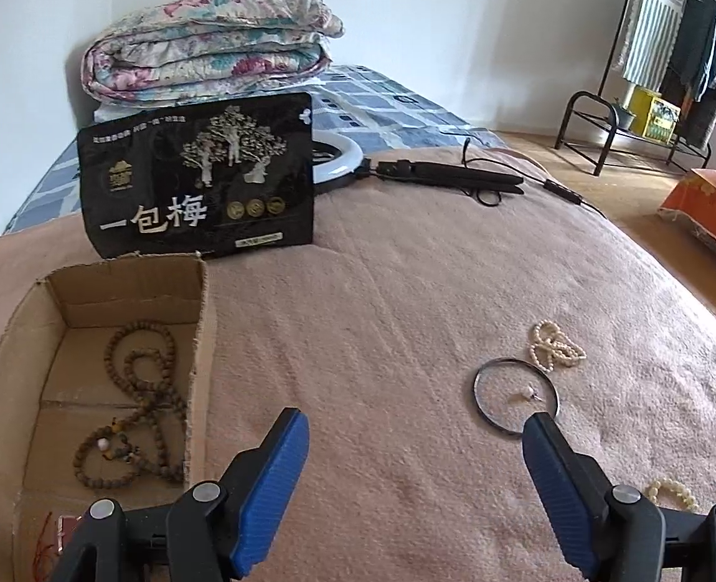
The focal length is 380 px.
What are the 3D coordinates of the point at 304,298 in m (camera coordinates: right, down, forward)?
(-0.046, 0.006, 0.329)

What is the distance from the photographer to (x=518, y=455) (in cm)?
22.4

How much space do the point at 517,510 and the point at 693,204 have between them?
5.632ft

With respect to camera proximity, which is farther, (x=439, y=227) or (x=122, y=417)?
(x=439, y=227)

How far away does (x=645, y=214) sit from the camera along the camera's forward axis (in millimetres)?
1340

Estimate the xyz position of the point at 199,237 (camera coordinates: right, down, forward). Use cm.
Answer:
(-15.4, -5.2, 34.8)

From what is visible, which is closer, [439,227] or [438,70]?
[439,227]

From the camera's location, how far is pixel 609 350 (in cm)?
29.7

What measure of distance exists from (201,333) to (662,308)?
0.473m

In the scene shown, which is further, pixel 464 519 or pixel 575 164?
pixel 575 164

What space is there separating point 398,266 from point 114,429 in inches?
11.24

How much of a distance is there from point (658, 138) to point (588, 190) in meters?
0.930

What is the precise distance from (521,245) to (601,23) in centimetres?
221.6

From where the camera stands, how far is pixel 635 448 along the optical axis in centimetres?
22.2

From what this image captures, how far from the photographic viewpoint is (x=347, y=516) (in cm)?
19.4

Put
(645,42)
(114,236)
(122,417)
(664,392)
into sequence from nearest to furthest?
(122,417), (664,392), (114,236), (645,42)

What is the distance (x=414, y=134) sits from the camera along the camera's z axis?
69.9cm

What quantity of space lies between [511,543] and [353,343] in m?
0.184

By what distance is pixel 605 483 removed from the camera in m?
0.067

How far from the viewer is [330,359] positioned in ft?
0.924

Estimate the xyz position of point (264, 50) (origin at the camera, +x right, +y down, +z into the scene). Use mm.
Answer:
(-286, -675, 911)

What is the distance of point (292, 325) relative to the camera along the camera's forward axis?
1.000 feet

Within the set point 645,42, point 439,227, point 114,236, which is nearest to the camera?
point 114,236
